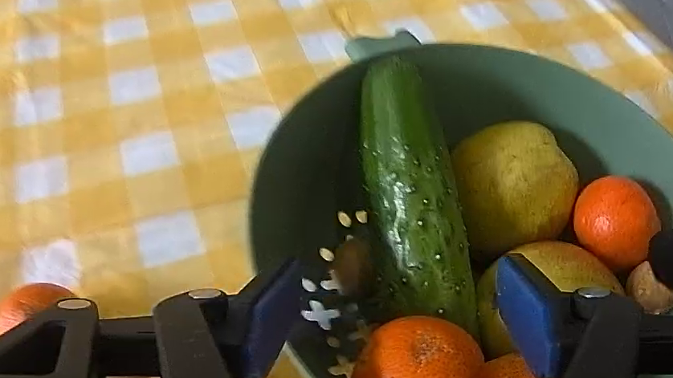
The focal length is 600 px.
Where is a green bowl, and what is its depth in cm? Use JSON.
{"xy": [307, 181], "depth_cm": 24.6}
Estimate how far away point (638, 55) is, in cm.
44.5
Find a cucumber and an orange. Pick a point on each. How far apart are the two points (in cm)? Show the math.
Cucumber: pixel (415, 213), depth ≈ 22.6 cm
Orange: pixel (419, 369), depth ≈ 17.4 cm
Offset in the image plane ≈ 4.2 cm
Depth offset = 22.6 − 17.4 = 5.2 cm
Total distance = √(offset in the image plane² + depth offset²) = √(4.2² + 5.2²) = 6.7 cm
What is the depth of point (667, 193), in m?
0.262
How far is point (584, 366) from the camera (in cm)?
7.7
